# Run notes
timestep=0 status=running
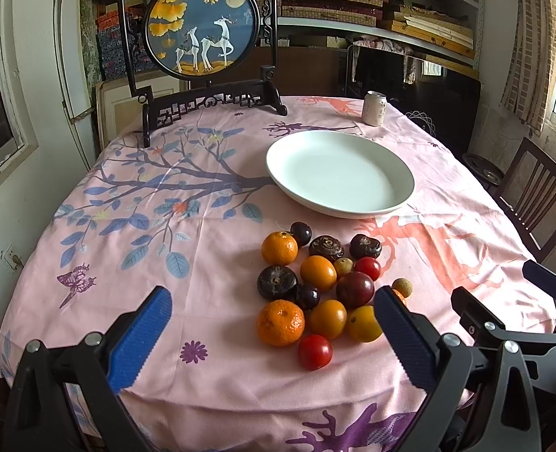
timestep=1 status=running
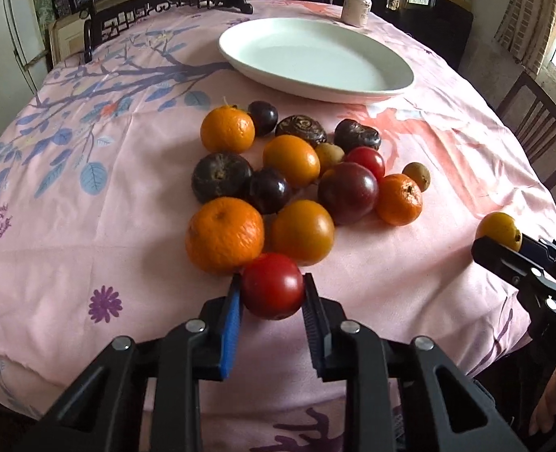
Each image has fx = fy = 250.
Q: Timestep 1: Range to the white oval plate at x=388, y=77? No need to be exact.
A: Approx. 0.27 m
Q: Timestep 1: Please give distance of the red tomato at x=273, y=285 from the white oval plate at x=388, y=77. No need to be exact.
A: Approx. 0.32 m
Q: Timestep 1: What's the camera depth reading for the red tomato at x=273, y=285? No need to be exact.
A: Approx. 0.10 m
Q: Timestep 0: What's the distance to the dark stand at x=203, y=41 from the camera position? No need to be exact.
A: Approx. 0.47 m
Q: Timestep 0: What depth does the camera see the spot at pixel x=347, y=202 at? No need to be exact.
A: Approx. 0.36 m
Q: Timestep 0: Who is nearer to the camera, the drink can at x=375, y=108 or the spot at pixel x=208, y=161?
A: The spot at pixel x=208, y=161
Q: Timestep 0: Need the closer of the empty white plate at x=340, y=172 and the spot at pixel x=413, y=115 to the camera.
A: The empty white plate at x=340, y=172
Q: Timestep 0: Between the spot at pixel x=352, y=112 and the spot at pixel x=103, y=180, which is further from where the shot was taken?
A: The spot at pixel x=352, y=112
